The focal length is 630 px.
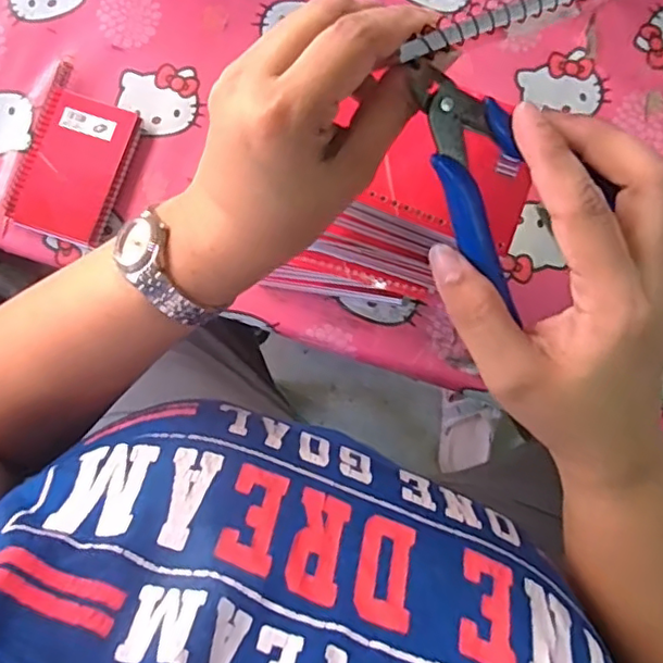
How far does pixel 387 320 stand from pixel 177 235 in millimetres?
340

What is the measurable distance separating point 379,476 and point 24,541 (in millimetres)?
165

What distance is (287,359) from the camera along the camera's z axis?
1.28 meters

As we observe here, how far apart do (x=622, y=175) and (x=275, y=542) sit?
196 mm

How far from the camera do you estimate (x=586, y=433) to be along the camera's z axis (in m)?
0.27

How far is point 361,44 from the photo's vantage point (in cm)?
20.9

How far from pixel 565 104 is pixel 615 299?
0.45 meters

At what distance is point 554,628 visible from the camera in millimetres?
288

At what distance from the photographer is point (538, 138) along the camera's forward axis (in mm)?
237

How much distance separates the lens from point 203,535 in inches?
9.98

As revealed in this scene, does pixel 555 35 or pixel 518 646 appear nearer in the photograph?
pixel 518 646

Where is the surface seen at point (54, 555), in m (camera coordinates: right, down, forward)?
(-0.099, 0.079, 0.224)

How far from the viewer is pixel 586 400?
0.26m

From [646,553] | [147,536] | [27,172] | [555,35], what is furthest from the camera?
[555,35]

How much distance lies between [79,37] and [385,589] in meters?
0.56

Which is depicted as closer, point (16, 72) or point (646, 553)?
point (646, 553)

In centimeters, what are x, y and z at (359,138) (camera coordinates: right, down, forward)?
(0.9, -7.4, 23.5)

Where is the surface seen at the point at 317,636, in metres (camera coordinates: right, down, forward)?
(-0.007, 0.109, 0.242)

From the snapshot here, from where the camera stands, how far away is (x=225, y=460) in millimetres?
285

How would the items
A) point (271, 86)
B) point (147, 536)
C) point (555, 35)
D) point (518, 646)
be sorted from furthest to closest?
point (555, 35) > point (518, 646) > point (147, 536) > point (271, 86)

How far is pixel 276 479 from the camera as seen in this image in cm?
28.9

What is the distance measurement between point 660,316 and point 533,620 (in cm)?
13.5

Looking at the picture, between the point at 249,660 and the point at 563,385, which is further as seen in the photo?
the point at 563,385
